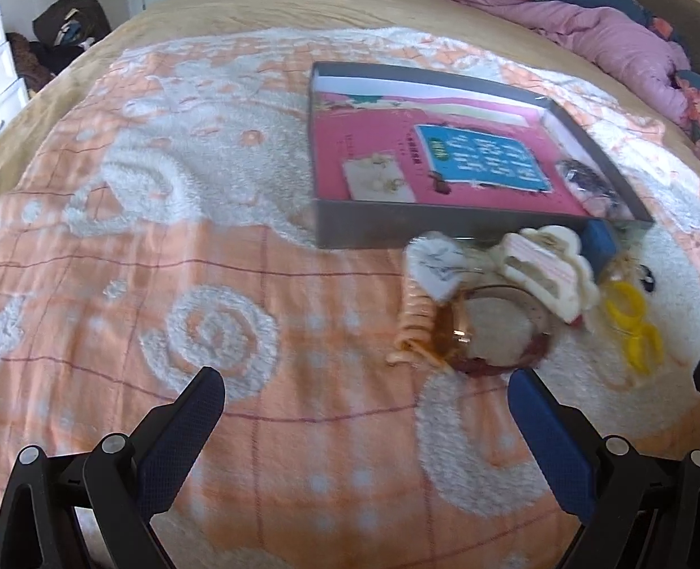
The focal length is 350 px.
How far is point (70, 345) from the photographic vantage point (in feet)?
0.49

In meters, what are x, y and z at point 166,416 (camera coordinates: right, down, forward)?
(-0.048, 0.034, 0.076)

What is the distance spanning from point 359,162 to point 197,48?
41.9 cm

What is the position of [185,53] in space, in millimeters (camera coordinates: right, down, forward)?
(-263, -359, 414)

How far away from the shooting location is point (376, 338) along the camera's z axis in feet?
0.58

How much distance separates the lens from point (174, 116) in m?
0.30

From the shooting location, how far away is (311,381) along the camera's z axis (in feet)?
0.53

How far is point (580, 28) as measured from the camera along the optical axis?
0.78 metres

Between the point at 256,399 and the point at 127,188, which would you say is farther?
the point at 127,188

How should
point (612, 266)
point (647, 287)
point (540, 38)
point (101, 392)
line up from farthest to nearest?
point (540, 38) > point (647, 287) > point (612, 266) > point (101, 392)

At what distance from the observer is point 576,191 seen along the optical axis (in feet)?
0.87

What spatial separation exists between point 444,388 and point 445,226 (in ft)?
0.32

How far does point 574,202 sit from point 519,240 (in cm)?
14.5

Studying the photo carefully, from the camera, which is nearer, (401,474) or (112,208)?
(401,474)

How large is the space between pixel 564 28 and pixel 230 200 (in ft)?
4.55

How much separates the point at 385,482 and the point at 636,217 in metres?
0.32

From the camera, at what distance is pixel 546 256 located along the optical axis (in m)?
0.17

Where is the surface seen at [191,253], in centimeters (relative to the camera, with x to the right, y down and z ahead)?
(-9.5, -1.8, 19.2)

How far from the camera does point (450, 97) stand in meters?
0.35

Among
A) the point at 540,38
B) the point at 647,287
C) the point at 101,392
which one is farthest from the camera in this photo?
the point at 540,38

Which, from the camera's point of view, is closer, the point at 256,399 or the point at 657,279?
the point at 256,399

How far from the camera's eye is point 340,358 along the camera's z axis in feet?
0.56

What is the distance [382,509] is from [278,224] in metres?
0.18
